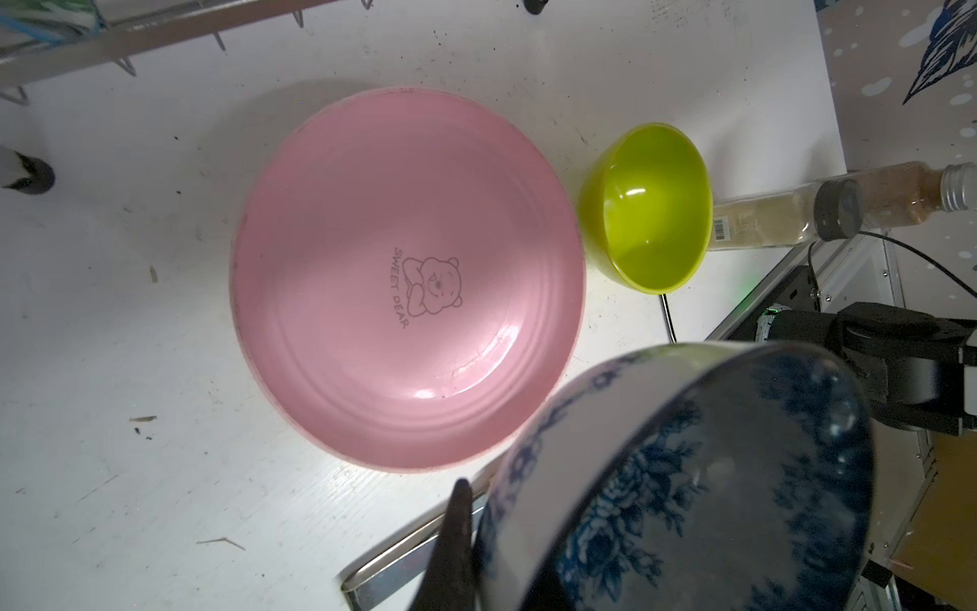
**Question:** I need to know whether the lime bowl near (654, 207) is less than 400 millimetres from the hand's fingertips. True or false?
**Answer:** True.

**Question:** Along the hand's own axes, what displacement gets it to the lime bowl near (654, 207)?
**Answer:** Right: 143 millimetres, then up: 22 millimetres, then forward: 225 millimetres.

